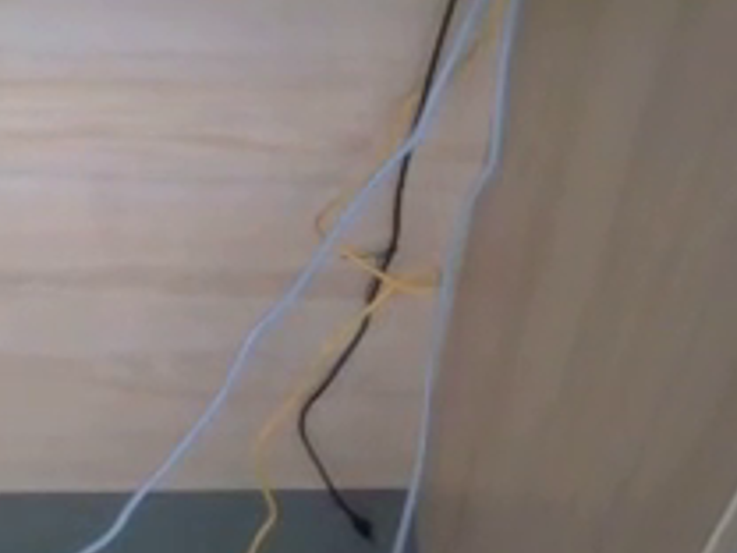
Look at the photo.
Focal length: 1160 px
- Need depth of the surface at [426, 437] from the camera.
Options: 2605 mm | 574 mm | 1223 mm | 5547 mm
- 1223 mm
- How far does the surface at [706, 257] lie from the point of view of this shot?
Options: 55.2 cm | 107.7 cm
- 55.2 cm
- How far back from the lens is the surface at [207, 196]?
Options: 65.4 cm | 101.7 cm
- 101.7 cm
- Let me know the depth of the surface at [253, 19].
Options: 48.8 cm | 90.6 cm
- 90.6 cm
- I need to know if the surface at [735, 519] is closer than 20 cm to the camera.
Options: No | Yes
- No
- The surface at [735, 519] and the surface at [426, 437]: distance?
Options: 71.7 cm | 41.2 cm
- 71.7 cm
